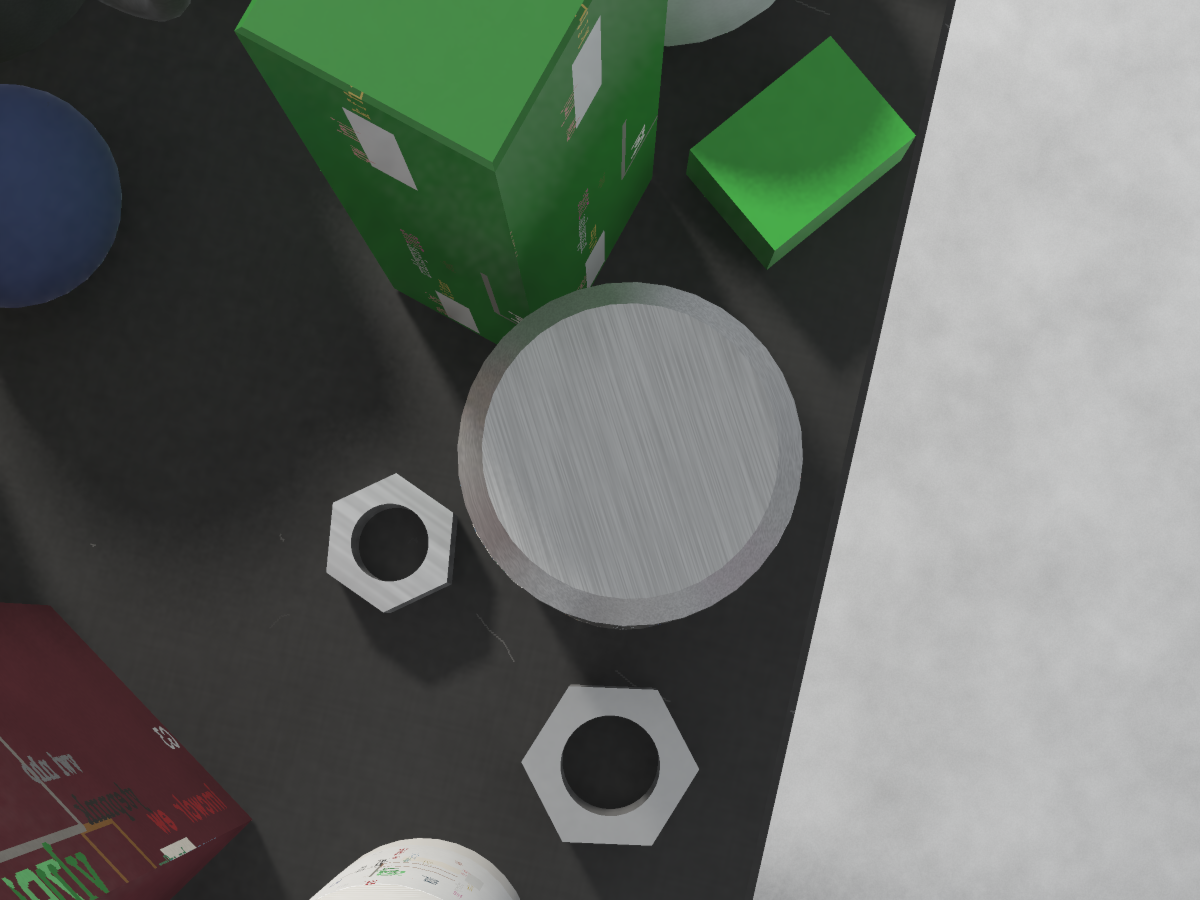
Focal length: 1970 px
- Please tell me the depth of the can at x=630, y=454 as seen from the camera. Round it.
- ~0.30 m
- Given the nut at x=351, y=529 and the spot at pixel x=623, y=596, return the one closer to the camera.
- The spot at pixel x=623, y=596
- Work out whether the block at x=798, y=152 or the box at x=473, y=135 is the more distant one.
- The block
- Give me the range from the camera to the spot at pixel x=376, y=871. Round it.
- ~0.37 m
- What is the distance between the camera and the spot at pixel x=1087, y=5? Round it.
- ~1.08 m
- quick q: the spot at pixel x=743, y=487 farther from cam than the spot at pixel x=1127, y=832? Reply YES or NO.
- NO
